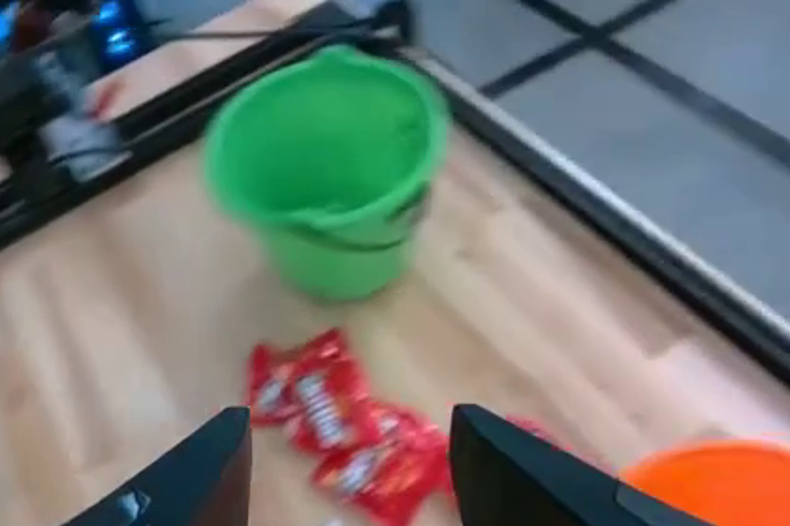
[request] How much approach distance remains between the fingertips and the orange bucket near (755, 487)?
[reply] 6.0 inches
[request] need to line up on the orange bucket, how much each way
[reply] right 8.1 inches, down 4.6 inches
